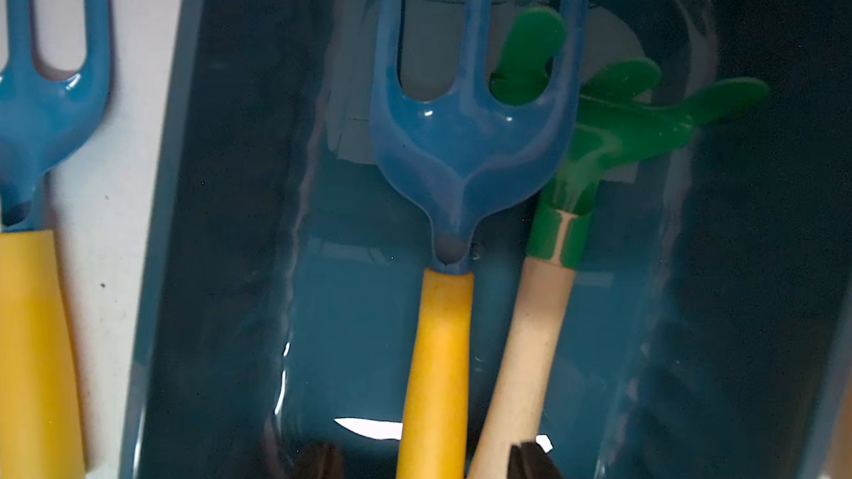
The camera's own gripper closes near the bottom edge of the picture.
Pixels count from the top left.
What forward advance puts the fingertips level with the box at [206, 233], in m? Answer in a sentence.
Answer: Along the tool axis, the box at [206, 233] sits beyond the tool tip by 0.050 m.
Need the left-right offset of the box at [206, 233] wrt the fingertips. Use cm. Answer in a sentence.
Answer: The lateral move that lines the hand up with the box at [206, 233] is 6.7 cm left.
